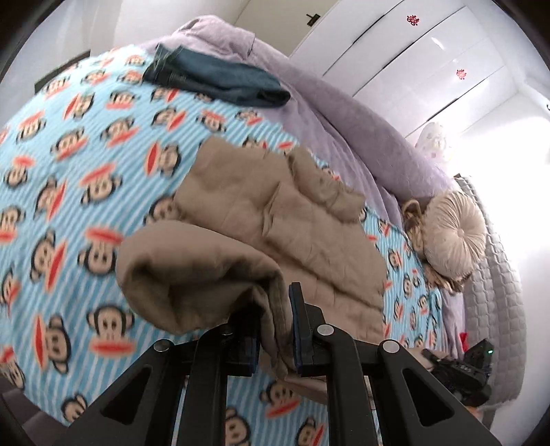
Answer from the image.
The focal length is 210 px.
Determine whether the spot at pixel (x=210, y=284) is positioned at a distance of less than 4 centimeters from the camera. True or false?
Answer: false
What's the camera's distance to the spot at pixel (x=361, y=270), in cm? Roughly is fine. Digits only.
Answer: 44
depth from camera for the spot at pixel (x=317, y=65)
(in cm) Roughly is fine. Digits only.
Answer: 155
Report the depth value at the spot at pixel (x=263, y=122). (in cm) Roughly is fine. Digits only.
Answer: 52
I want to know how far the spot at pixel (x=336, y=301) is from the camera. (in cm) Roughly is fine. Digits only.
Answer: 39
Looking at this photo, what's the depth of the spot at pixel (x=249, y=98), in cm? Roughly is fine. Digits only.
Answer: 53
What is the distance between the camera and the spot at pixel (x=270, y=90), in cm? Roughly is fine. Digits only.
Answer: 55
